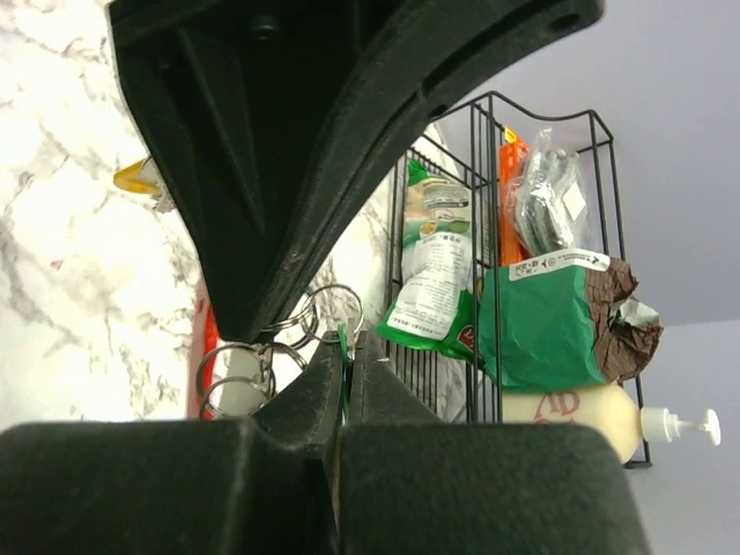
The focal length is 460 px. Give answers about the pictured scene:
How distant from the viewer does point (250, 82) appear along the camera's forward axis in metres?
0.102

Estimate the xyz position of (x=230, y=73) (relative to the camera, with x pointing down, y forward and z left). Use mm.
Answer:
(-46, 101, 32)

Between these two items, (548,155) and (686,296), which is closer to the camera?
(548,155)

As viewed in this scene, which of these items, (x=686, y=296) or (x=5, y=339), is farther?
(x=686, y=296)

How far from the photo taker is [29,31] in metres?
0.368

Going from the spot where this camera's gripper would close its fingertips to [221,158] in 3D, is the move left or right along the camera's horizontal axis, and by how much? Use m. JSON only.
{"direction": "left", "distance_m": 0.030}

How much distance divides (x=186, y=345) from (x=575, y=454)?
0.425 meters

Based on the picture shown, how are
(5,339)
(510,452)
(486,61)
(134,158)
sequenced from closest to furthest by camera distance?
1. (510,452)
2. (486,61)
3. (5,339)
4. (134,158)

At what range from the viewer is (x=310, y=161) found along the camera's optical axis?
3.66 inches

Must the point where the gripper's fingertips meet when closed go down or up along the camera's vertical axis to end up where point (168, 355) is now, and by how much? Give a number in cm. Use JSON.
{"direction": "down", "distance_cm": 4.7}

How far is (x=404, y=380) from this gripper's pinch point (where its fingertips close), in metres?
0.453

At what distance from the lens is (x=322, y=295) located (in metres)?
0.529

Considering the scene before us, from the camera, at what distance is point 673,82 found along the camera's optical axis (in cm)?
56.2

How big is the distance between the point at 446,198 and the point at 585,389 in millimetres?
292

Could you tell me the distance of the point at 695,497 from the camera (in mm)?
449

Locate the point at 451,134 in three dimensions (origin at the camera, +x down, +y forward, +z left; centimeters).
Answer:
(-24.7, 76.9, -13.3)

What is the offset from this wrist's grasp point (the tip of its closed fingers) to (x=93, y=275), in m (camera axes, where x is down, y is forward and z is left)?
(-0.023, 0.220, 0.224)

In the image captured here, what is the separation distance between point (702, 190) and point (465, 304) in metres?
0.368

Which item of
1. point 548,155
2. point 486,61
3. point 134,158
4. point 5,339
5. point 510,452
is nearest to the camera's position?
point 510,452

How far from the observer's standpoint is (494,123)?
1.834ft

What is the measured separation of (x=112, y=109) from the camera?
1.320 ft

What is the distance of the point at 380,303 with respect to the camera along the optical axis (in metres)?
0.592

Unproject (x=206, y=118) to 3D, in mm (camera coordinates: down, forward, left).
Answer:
(-39, 109, 40)

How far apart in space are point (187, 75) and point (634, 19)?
642 mm

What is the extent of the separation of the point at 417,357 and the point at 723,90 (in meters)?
0.497

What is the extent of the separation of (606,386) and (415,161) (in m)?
0.372

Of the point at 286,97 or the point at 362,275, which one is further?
the point at 362,275
